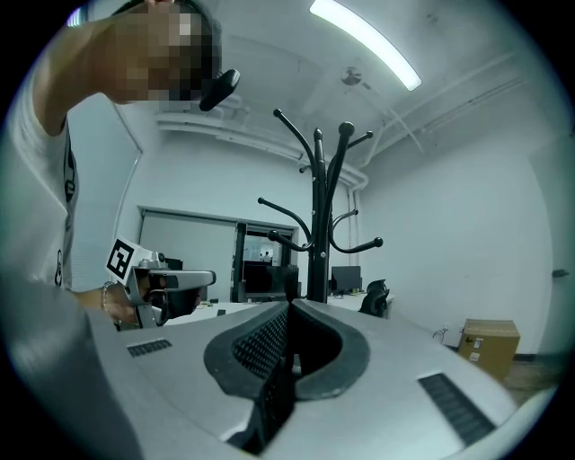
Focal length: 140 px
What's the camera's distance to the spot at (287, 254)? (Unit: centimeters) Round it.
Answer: 220 centimeters
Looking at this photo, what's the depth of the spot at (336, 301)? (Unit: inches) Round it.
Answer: 69 inches
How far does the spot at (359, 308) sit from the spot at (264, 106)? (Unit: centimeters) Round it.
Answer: 320 centimeters
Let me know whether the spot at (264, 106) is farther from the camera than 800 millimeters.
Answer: yes
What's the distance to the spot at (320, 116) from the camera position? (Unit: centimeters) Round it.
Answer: 193 centimeters
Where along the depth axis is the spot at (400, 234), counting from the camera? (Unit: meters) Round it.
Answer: 1.88 meters
